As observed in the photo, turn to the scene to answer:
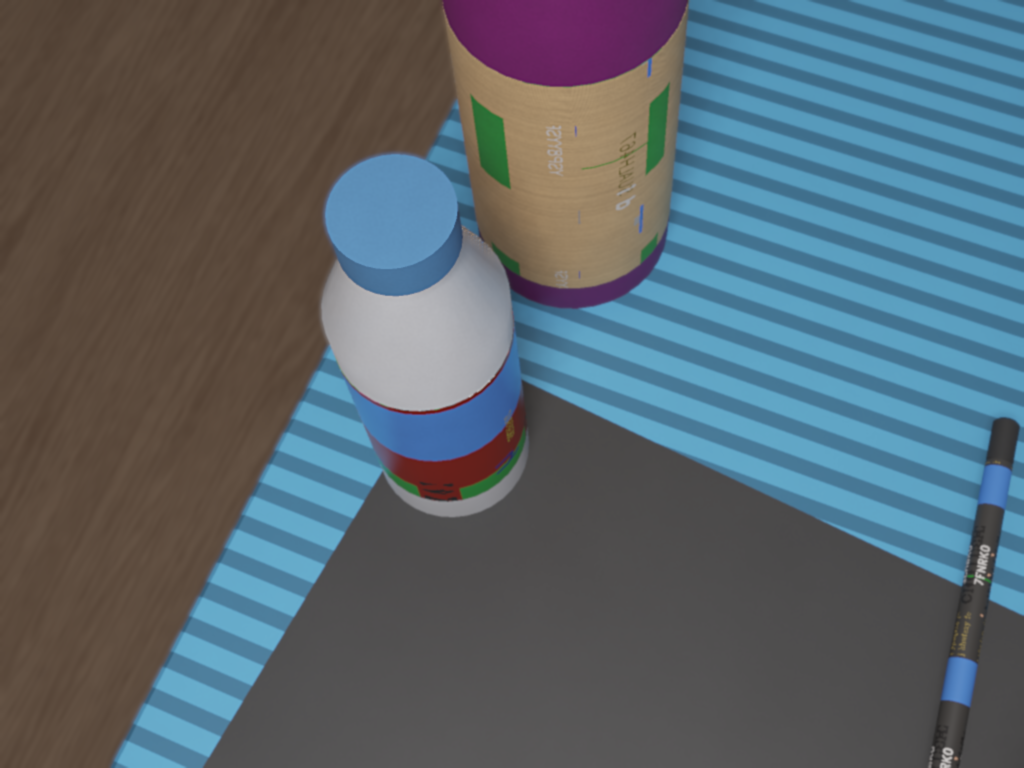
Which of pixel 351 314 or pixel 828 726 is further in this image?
pixel 828 726

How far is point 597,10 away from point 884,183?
184 millimetres

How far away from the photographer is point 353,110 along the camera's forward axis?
1608mm

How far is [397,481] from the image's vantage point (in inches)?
16.27

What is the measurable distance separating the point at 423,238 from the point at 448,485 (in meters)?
0.117

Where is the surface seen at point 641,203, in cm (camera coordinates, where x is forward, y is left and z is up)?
(40.9, -3.9, 5.4)

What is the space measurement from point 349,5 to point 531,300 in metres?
1.307

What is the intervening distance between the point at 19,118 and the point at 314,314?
0.464 meters

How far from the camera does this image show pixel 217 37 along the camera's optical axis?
1.663 metres

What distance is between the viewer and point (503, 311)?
340 millimetres

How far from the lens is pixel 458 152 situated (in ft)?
1.588

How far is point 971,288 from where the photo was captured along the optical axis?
1.478 feet

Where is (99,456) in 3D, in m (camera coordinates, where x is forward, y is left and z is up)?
(1.446, 0.439, -0.077)

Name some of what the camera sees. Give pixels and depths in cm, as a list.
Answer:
- bottle (424,337): 32.5 cm

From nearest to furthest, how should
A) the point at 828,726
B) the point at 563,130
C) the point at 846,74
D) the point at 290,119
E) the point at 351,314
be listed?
the point at 351,314, the point at 563,130, the point at 828,726, the point at 846,74, the point at 290,119

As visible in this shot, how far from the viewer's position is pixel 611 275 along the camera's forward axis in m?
0.439

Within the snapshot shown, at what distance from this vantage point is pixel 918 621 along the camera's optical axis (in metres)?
0.406

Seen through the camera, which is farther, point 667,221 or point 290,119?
point 290,119
